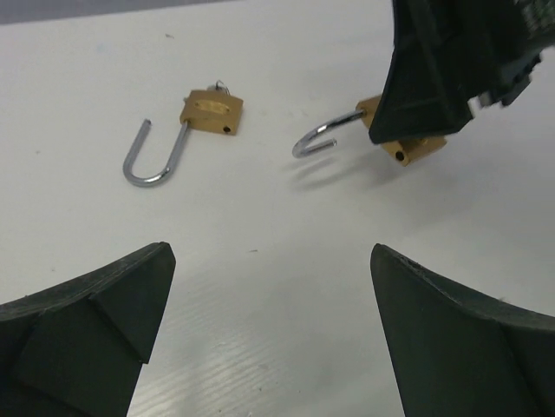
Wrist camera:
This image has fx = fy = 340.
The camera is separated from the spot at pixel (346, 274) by 276 mm.
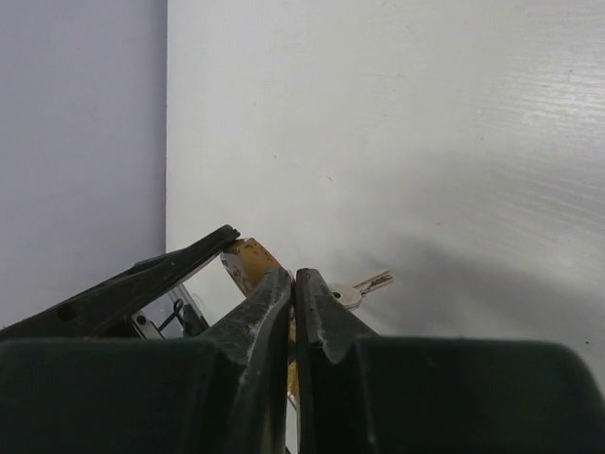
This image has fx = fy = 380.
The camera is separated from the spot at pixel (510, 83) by 185 mm.
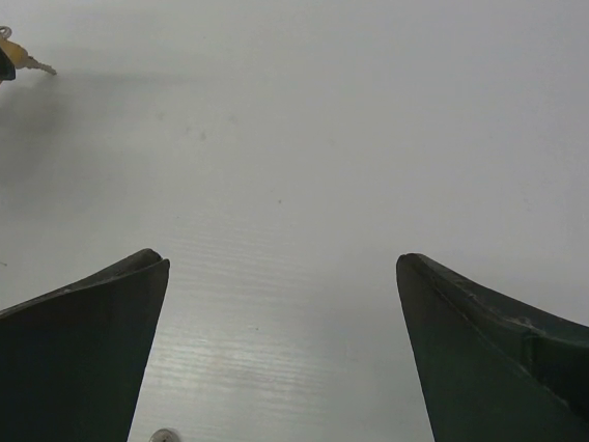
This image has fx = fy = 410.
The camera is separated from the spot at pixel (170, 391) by 254 mm.
